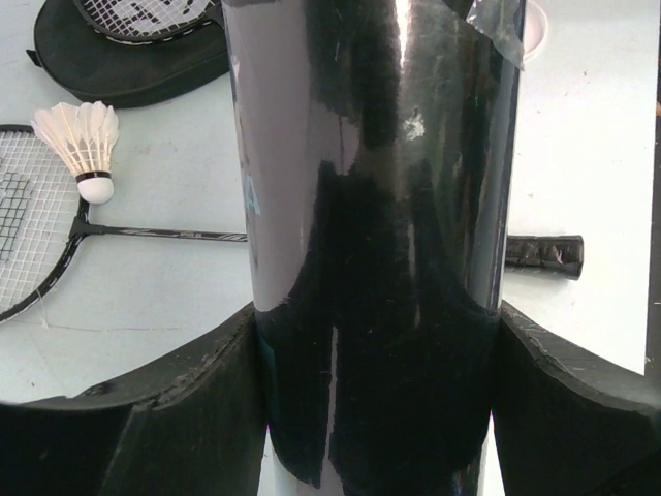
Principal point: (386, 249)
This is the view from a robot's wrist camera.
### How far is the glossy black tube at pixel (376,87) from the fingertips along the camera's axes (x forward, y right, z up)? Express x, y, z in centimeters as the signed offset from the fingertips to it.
(-7.6, 0.0, 4.5)

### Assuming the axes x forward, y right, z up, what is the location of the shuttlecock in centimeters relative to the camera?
(37.3, -26.1, 10.0)

